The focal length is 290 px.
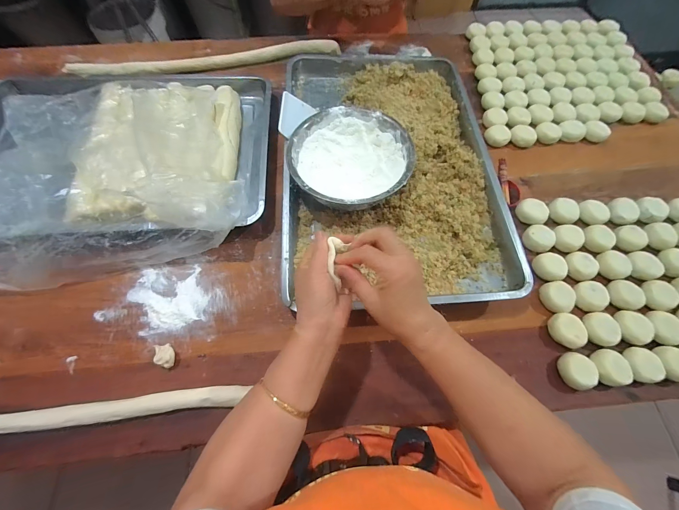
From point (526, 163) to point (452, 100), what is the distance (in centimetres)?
20.8

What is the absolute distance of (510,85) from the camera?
67.8cm

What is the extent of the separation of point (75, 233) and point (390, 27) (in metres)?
0.961

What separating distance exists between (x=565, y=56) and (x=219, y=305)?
978mm

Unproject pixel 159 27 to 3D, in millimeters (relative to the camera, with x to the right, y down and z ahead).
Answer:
(-817, -1030, 1314)

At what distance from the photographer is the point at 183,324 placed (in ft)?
1.567

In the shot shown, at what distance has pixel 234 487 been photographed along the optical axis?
272 mm

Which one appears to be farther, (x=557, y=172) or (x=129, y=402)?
(x=557, y=172)

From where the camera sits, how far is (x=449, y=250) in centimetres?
50.9

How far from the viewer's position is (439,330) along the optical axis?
0.319 meters

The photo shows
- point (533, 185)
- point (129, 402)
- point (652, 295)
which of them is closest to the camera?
point (129, 402)

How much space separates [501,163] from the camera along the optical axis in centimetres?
59.0

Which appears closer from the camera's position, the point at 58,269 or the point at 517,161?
the point at 58,269

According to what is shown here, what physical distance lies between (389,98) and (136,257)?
58.3 cm

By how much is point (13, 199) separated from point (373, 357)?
2.169 ft

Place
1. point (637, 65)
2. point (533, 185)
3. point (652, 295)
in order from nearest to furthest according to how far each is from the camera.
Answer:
point (652, 295) < point (533, 185) < point (637, 65)

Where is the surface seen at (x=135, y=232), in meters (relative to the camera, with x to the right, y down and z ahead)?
(-0.341, -0.037, 0.485)

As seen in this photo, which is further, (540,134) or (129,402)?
(540,134)

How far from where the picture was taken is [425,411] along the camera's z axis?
417 millimetres

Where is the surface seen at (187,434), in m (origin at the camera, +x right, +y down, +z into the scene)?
(-0.222, 0.262, 0.424)

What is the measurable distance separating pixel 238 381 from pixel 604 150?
0.858m

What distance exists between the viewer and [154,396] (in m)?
0.428

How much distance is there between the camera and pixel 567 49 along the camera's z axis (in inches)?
28.44
